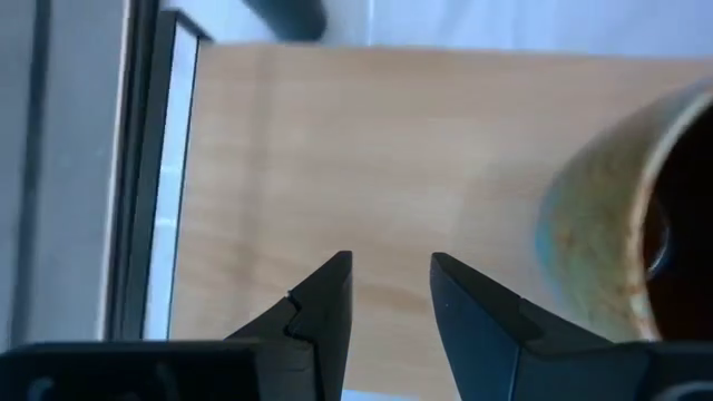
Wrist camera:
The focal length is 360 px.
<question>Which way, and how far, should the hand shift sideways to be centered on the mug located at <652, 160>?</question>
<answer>It's 5.5 centimeters right.</answer>
